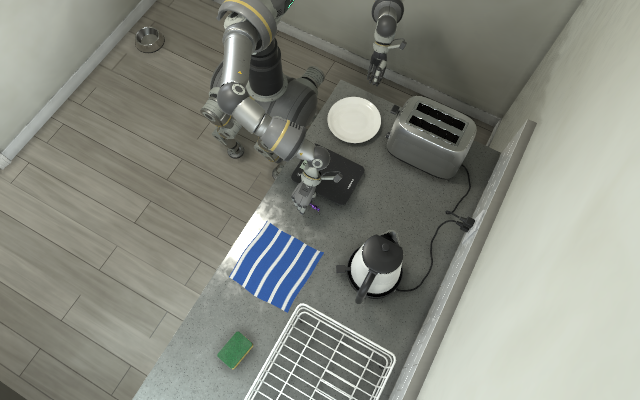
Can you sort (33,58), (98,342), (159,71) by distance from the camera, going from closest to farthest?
1. (98,342)
2. (33,58)
3. (159,71)

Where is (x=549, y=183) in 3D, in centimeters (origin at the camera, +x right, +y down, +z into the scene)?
(47.8, -3.4, 97.1)

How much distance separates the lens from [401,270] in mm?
1512

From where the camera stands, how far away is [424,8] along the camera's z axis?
2.337m

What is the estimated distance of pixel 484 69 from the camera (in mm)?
2475

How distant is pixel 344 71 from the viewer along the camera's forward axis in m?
2.952

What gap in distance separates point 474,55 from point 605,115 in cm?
173.3

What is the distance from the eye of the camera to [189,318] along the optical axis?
4.826 feet

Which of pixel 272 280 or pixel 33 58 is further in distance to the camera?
pixel 33 58

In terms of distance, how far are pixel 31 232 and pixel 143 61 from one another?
1.228 m

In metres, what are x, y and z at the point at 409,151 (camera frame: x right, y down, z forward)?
(0.307, -0.166, 1.598)

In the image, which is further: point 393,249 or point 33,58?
point 33,58

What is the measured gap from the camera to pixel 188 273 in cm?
245.2

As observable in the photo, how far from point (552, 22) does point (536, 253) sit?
1.639 m

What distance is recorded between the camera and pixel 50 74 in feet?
8.788

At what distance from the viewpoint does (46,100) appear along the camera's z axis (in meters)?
2.738

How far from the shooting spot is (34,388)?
2.235 m

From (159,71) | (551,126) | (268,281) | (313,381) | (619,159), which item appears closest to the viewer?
(619,159)

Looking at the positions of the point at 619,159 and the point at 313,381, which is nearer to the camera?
the point at 619,159

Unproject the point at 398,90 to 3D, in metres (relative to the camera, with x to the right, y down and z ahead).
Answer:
(0.488, -0.680, 2.899)

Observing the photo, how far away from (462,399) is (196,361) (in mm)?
884

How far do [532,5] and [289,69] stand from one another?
145.1 centimetres

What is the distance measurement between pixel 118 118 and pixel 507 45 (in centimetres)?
220.9
